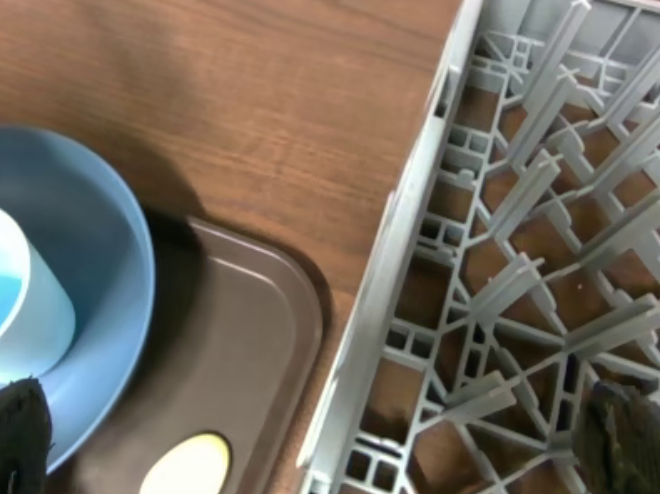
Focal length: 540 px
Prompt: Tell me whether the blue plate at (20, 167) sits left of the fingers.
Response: yes

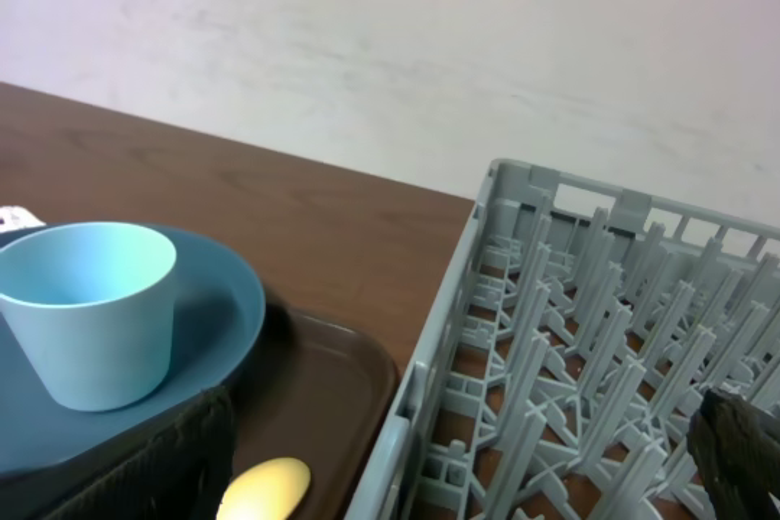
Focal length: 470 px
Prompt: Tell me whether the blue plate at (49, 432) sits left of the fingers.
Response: yes

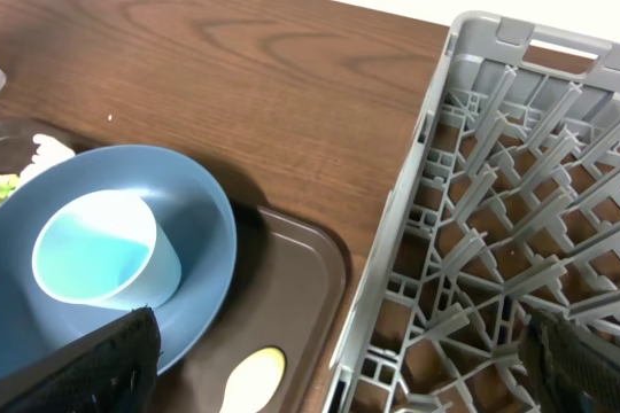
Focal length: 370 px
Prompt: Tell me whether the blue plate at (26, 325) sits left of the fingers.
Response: yes

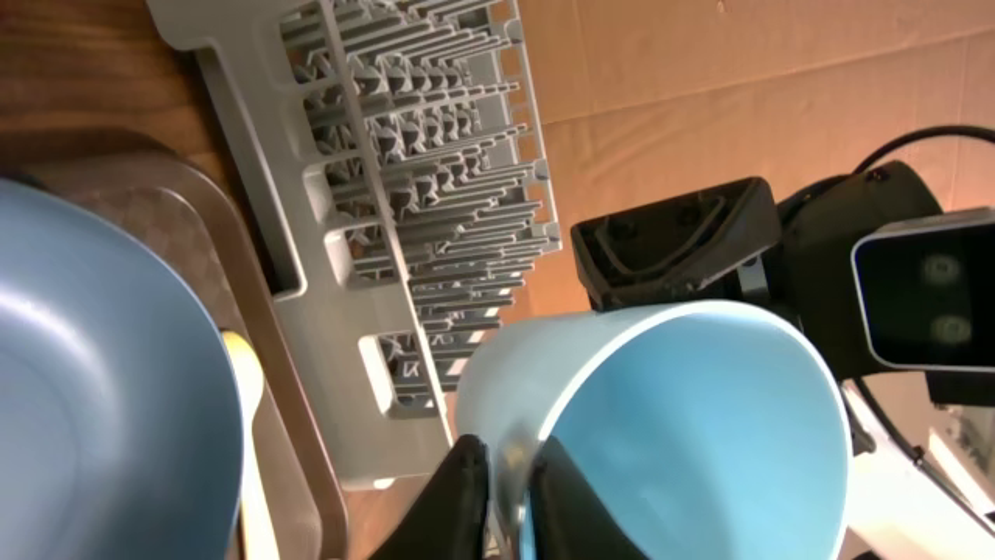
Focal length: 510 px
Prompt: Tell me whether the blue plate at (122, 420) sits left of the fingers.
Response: yes

